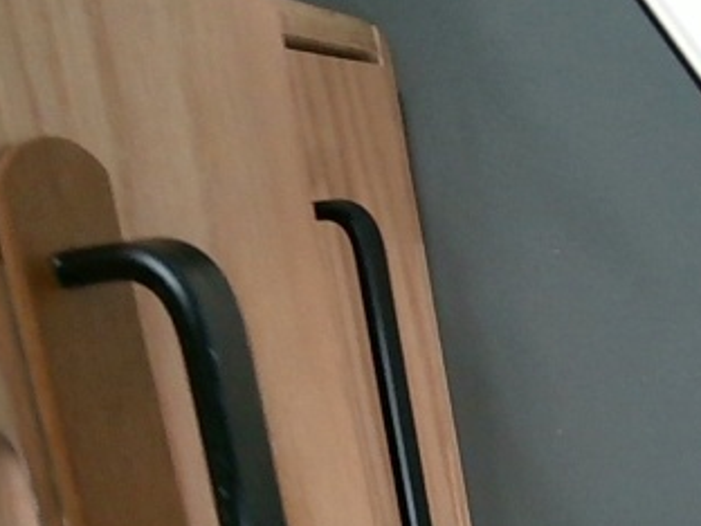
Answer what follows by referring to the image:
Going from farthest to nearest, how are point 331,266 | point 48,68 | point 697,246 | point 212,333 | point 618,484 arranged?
1. point 618,484
2. point 697,246
3. point 331,266
4. point 48,68
5. point 212,333

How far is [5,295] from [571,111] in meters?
0.284

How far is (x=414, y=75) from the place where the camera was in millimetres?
426

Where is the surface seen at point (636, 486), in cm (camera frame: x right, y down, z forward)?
(13.9, 10.8, 40.4)

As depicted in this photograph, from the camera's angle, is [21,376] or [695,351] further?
[695,351]

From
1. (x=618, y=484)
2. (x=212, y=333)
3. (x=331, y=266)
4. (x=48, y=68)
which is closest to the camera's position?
(x=212, y=333)

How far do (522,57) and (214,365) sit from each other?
28.0 cm

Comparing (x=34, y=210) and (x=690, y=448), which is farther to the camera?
(x=690, y=448)

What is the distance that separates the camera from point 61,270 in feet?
0.599

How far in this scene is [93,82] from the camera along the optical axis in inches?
8.67

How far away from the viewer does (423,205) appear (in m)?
0.434

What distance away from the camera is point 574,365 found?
411mm

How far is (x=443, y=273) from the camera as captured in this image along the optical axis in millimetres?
434

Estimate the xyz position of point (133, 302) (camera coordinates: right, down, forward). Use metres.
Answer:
(-0.050, 0.009, 0.204)

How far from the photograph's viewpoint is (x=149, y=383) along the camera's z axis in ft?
0.662

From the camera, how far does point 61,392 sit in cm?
18.0

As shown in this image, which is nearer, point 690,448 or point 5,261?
point 5,261

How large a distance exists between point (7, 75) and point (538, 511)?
33.5cm

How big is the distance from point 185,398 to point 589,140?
249 mm

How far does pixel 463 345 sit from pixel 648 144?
13.1 centimetres

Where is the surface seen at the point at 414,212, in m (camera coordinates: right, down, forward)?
(0.032, -0.024, 0.427)

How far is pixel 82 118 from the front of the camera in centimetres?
21.3

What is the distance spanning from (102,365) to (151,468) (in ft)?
0.089
